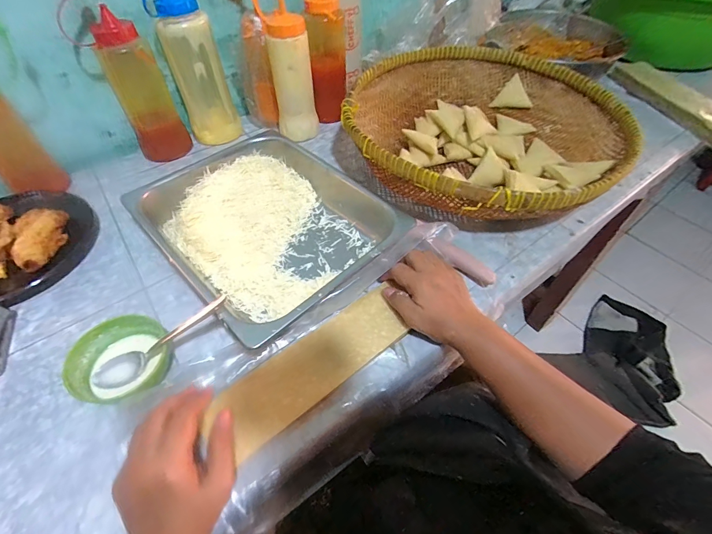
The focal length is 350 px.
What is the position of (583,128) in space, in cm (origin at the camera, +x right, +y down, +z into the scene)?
(39.1, -23.8, 61.0)

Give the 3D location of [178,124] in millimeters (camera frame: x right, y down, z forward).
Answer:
(-316, -254, 633)

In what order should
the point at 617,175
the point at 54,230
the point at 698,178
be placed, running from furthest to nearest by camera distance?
the point at 698,178 > the point at 54,230 > the point at 617,175

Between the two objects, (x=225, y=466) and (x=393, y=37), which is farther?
(x=393, y=37)

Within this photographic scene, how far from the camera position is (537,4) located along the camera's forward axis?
41.02 inches

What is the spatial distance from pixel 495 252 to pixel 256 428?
1.233 ft

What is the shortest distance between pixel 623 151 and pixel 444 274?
36.1 centimetres

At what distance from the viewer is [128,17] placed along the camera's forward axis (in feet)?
1.756

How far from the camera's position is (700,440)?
1.077 m

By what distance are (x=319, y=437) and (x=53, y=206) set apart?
0.511 m

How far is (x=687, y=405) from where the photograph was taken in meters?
1.080

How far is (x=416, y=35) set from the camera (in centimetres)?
77.2

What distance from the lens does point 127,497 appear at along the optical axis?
27.4 cm

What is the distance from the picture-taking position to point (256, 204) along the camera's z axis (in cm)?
51.4

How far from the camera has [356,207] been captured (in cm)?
50.7

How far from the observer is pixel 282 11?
0.545 m

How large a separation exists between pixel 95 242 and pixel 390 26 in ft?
2.398

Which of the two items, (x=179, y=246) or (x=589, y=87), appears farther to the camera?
(x=589, y=87)

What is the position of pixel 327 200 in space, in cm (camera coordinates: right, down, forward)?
(-4.4, -10.3, 54.7)

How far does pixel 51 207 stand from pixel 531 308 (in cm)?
129.5

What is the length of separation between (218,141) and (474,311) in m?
0.560

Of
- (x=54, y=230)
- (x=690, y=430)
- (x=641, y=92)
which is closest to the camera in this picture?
(x=54, y=230)

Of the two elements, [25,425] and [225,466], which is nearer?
[225,466]
